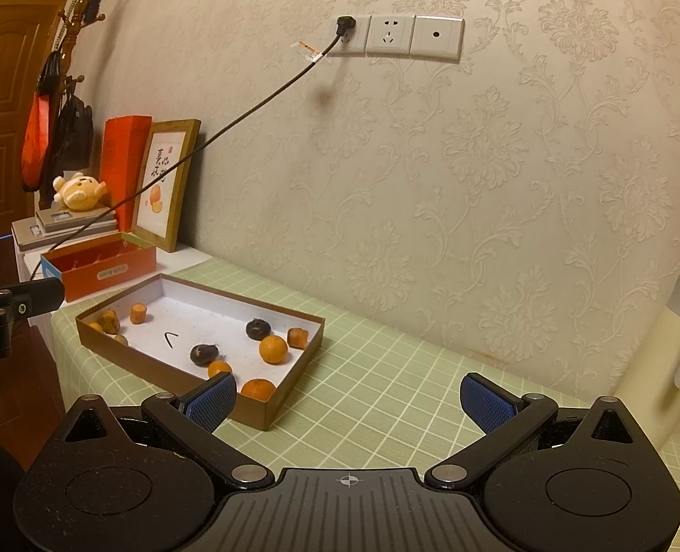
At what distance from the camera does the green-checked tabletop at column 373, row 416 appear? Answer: It's about 39.7 cm away.
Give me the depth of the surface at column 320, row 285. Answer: The camera is 71.4 cm from the surface at column 320, row 285.
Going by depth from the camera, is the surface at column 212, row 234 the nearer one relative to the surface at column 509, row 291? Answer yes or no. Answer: no
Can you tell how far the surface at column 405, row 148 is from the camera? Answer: I'd estimate 55.8 cm.
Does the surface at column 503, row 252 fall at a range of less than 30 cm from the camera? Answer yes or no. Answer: no
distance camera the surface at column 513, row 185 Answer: It's about 48.1 cm away.
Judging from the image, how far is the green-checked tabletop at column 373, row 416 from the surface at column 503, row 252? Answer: Close to 33.2 cm.
